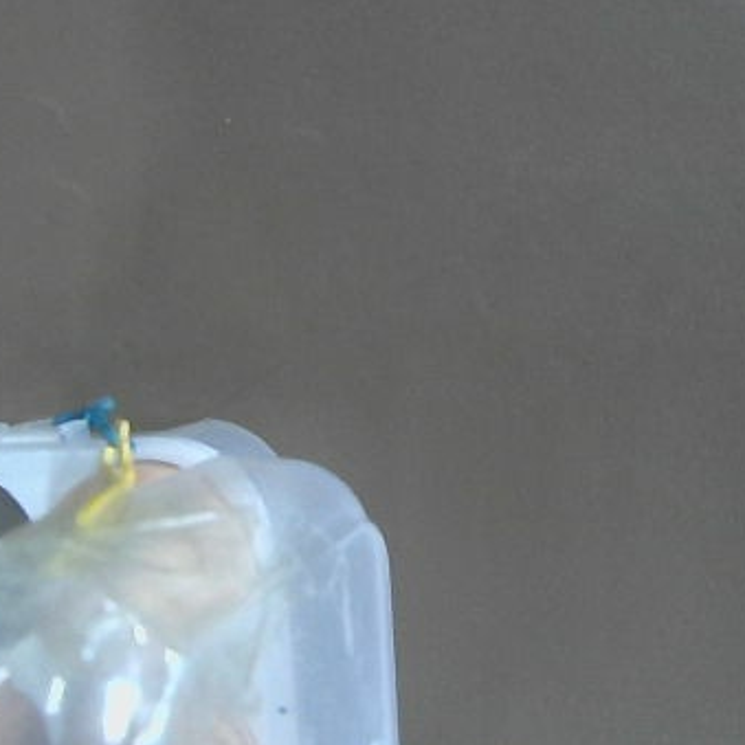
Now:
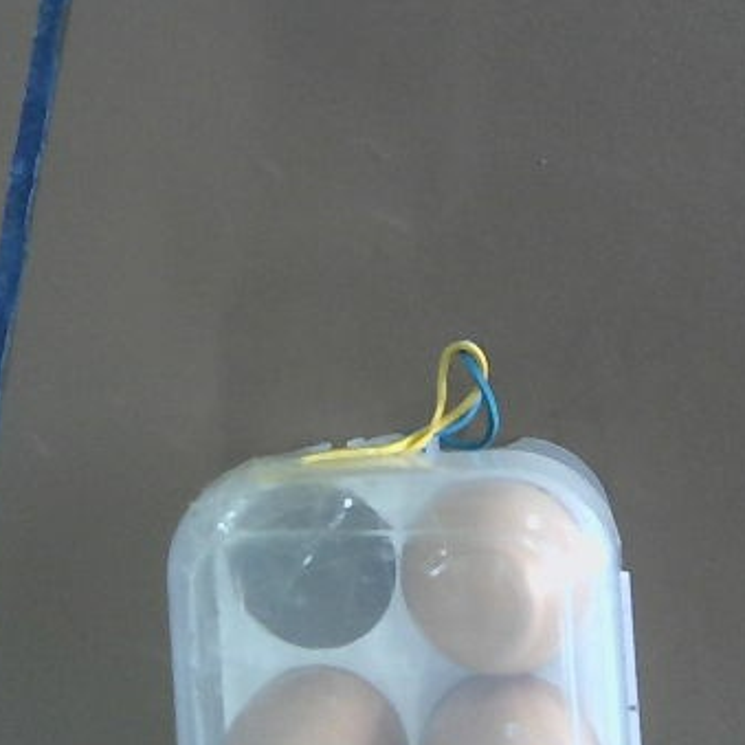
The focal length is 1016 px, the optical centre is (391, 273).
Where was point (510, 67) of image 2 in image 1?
[193, 16]
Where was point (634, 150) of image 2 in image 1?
[321, 109]
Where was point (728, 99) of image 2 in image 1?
[417, 56]
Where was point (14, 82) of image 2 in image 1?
out of view
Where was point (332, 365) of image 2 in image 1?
[5, 342]
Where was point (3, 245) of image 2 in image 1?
out of view
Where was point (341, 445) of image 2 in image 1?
[13, 428]
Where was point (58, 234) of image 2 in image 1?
out of view
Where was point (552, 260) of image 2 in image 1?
[237, 227]
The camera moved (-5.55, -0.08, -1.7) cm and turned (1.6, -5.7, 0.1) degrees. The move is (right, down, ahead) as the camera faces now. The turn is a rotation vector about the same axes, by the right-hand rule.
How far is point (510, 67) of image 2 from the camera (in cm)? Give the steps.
In image 1: (193, 16)
Lens distortion: small
Corrected for the turn = (193, 16) rotated by (-1.6, 5.7, -0.1) degrees = (297, 50)
Parallax in x = 297 - 510 = -213 px
Pixels from centre = 297 - 391 = -94 px
Depth = (focal length × move right - pixels from centre × move ahead) / parallax = (1016 × (-5.55) - (-94) × (-1.7)) / (-213) = (-5638.8 - 159.8) / (-213) = -5798.6 / (-213) = 27.2 cm
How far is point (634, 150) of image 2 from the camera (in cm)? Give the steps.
In image 1: (321, 109)
Lens distortion: small
Corrected for the turn = (321, 109) rotated by (-1.6, 5.7, -0.1) degrees = (422, 138)
Parallax in x = 422 - 634 = -212 px
Pixels from centre = 422 - 391 = 31 px
Depth = (focal length × move right - pixels from centre × move ahead) / parallax = (1016 × (-5.55) - 31 × (-1.7)) / (-212) = (-5638.8 - (-52.7)) / (-212) = -5586.1 / (-212) = 26.3 cm
